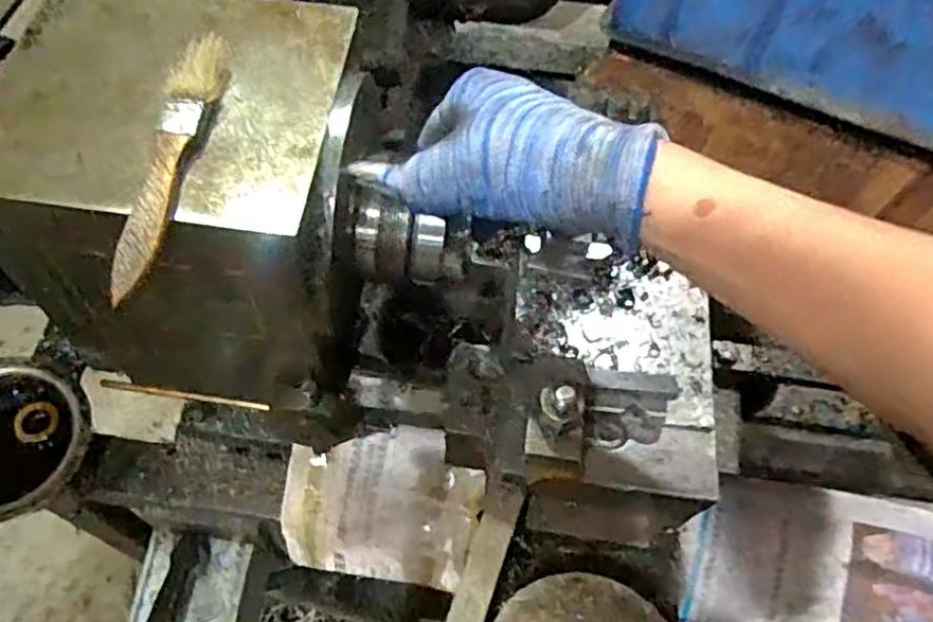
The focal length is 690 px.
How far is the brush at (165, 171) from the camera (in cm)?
31.4
